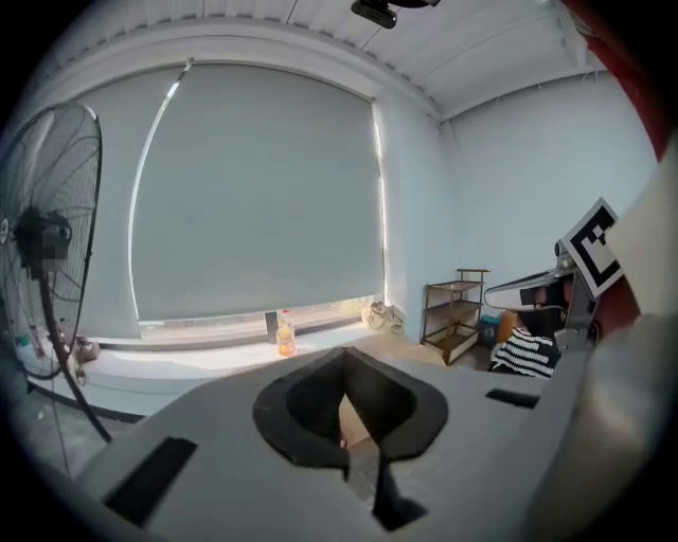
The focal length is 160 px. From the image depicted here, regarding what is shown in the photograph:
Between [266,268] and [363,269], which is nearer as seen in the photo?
[266,268]

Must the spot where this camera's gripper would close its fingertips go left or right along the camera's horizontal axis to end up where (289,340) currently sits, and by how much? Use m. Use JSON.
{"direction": "left", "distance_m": 0.297}

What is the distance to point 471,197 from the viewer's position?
56.16 inches

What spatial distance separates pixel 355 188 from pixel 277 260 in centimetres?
79.5

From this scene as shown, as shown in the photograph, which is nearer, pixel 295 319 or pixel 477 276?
pixel 295 319

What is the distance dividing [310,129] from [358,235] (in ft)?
2.91

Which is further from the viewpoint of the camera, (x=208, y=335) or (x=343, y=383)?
(x=208, y=335)

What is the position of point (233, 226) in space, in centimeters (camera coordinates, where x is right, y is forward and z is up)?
(-59.1, 77.6, 23.9)

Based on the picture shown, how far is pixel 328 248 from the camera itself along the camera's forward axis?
3.513 ft

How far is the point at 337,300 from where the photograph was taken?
1122 millimetres

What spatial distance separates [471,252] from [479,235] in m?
0.21

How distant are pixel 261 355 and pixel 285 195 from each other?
0.99m

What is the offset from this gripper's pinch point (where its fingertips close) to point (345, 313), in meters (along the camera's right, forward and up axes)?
(0.042, 1.174, -0.321)

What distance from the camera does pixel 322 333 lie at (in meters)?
1.12

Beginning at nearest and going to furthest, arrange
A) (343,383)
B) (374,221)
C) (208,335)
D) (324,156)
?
(343,383) < (208,335) < (324,156) < (374,221)

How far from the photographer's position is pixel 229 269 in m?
0.78

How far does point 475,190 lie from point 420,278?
51.96 inches

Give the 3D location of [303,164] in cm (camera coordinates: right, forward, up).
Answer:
(-24.3, 94.4, 70.1)

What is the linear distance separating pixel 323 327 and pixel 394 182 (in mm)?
1308

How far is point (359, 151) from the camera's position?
1157 mm

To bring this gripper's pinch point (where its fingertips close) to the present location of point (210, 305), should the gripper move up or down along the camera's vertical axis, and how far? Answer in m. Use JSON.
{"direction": "down", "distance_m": 0.151}

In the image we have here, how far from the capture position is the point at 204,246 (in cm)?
70.7

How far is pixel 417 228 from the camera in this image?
121.6 cm

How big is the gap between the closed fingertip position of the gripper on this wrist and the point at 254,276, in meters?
0.89

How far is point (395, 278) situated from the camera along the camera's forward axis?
126.2 cm

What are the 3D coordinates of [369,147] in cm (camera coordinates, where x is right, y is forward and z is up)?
(26.1, 120.3, 108.0)

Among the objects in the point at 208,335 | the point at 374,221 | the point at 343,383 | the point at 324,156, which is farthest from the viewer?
the point at 374,221
